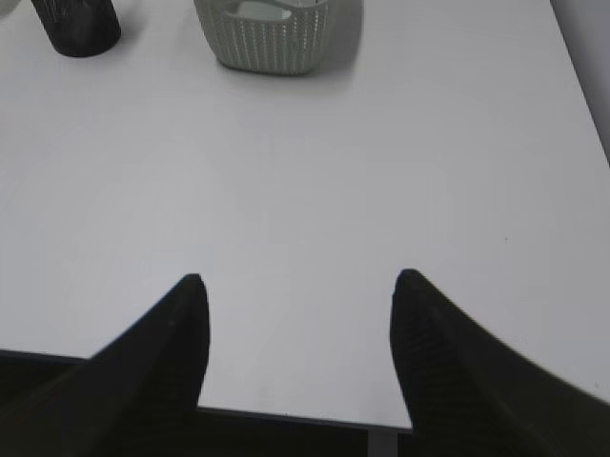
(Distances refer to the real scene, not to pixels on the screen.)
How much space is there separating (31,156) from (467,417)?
467 mm

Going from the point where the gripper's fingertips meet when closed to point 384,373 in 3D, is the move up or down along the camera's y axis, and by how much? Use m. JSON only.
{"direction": "down", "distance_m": 0.089}

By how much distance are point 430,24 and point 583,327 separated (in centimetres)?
38.4

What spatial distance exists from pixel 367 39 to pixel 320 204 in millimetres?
245

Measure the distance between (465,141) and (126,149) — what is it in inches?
12.87

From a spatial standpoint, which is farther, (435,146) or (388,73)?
(388,73)

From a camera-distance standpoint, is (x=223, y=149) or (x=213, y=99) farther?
(x=213, y=99)

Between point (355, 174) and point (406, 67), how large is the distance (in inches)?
6.63

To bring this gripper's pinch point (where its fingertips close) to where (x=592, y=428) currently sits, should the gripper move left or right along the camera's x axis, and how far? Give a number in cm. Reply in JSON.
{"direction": "right", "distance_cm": 3.7}

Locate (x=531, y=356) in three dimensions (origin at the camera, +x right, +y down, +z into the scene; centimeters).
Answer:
(16.1, 10.5, 33.8)

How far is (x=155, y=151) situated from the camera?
444mm

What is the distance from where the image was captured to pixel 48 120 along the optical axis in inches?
18.32

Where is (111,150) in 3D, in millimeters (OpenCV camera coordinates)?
(-184, -57, 443)

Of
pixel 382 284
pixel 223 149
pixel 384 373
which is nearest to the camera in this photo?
pixel 384 373

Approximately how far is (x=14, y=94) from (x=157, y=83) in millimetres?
144

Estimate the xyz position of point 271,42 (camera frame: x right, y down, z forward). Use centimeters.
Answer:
(-3.6, -16.9, 46.9)

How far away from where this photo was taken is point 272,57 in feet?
1.595

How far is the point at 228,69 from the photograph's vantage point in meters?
0.516

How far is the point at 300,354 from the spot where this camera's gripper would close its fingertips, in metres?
0.228

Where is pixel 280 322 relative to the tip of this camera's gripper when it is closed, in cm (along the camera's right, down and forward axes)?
(-1.9, 5.8, 22.8)

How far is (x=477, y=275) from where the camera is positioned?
14.76 inches

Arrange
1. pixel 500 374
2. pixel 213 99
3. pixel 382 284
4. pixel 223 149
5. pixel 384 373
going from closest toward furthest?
pixel 500 374, pixel 384 373, pixel 382 284, pixel 223 149, pixel 213 99

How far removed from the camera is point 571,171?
43.9cm

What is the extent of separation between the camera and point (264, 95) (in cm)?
49.3

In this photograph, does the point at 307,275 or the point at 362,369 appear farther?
the point at 307,275

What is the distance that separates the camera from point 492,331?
349 mm

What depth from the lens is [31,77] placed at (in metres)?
0.501
